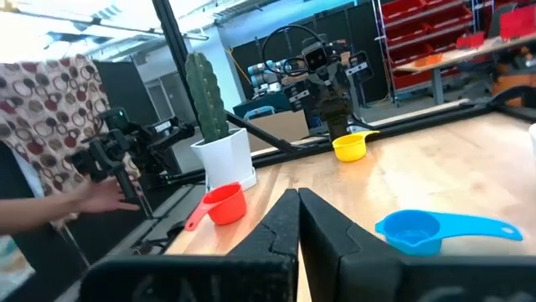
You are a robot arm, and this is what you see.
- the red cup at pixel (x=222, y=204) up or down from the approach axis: down
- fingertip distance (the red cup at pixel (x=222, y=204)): 0.42 meters
